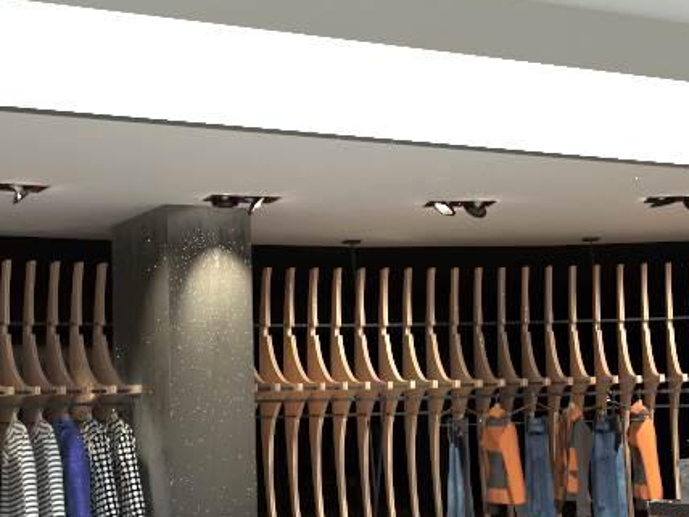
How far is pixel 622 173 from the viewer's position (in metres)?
9.11

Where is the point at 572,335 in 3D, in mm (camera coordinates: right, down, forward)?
(1919, 652, 11986)

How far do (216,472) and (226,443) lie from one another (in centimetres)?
21

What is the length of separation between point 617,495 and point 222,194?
405 centimetres

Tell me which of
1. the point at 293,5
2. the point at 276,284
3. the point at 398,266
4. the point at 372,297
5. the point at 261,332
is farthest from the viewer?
the point at 372,297

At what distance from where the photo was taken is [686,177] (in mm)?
9362

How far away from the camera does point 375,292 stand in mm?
17975

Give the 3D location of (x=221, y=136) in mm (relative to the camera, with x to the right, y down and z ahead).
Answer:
(-656, -650, 7651)

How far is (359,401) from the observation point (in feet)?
38.5

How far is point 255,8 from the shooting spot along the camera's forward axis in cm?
478

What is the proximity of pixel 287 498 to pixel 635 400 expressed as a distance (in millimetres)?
9138

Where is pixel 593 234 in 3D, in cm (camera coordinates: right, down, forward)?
(210, -20, 1204)

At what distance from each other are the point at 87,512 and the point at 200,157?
2830mm

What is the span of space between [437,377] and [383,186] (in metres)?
2.75

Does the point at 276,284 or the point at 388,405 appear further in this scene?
the point at 276,284

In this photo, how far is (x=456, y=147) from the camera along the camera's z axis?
6.88m

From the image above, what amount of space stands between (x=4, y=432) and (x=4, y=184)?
2.34 metres

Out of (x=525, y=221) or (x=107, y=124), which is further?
(x=525, y=221)

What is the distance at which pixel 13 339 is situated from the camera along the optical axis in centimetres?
1745

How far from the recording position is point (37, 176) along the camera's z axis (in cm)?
868

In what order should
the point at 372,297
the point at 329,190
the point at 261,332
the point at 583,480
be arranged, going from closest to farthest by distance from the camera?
the point at 329,190 < the point at 583,480 < the point at 261,332 < the point at 372,297

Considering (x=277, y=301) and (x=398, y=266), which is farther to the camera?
(x=277, y=301)

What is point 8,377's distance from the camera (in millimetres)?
10385
